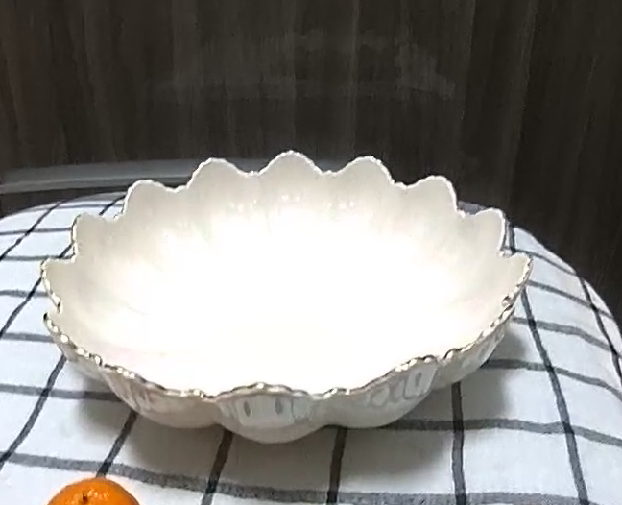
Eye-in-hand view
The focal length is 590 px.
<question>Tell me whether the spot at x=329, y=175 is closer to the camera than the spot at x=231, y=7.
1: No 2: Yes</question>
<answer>2</answer>
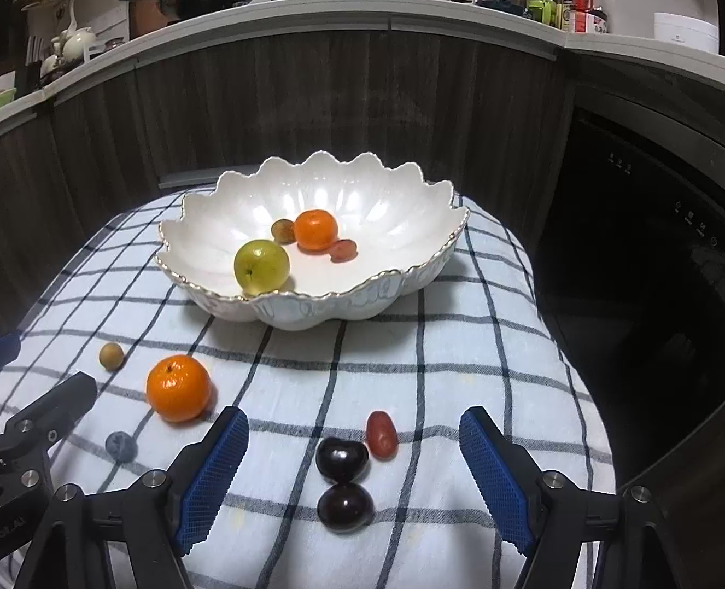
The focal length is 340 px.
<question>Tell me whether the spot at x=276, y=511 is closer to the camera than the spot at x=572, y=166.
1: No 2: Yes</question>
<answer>2</answer>
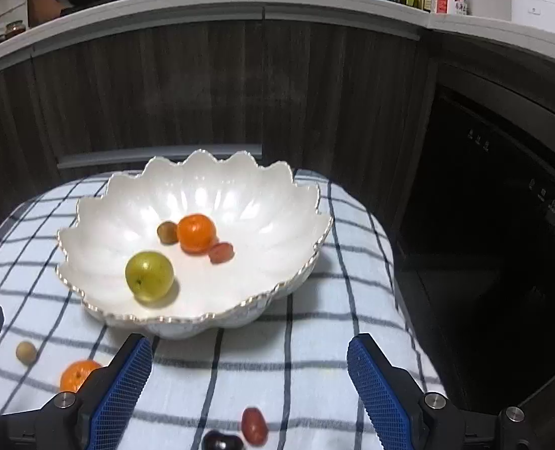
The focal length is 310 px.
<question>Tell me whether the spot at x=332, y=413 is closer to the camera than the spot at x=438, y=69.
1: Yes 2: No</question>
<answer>1</answer>
